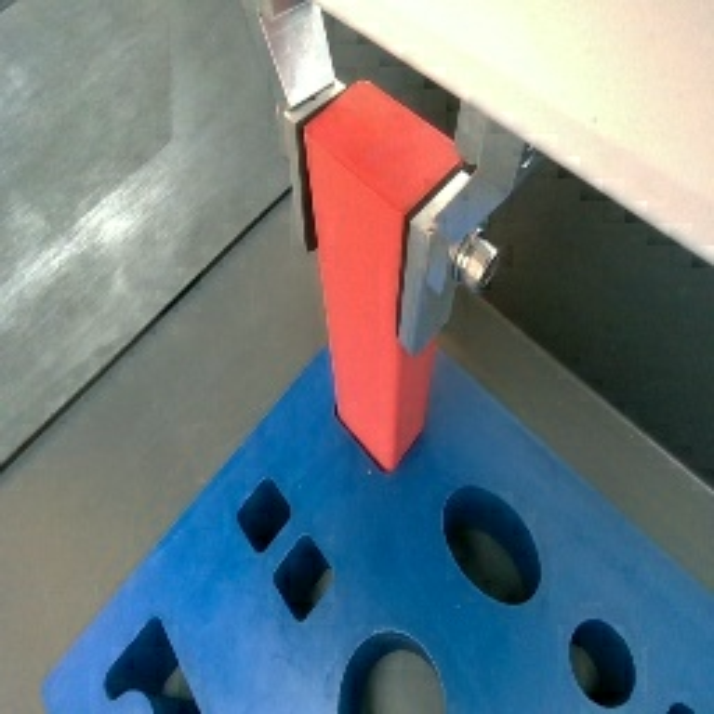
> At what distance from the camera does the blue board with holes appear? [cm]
I'd say 23.2 cm.
